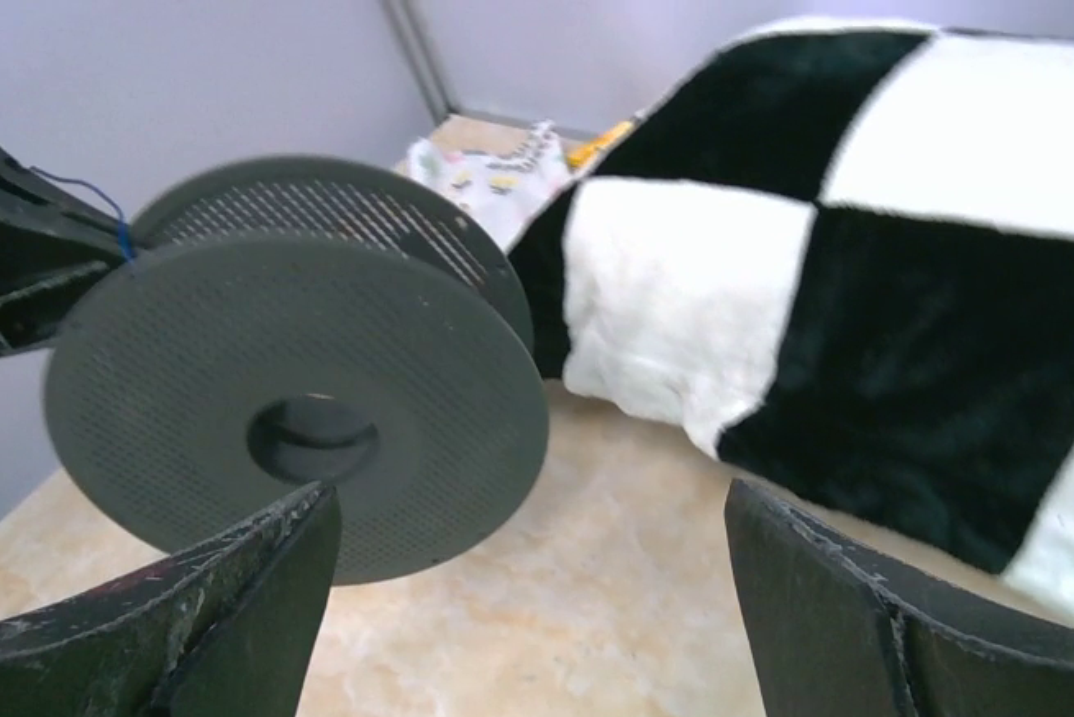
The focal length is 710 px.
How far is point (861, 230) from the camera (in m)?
0.330
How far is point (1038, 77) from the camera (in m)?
0.334
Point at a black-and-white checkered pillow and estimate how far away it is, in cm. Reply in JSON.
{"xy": [886, 271], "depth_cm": 32.1}
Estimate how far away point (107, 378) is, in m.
0.253
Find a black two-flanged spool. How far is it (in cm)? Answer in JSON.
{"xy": [297, 351], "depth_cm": 26.0}
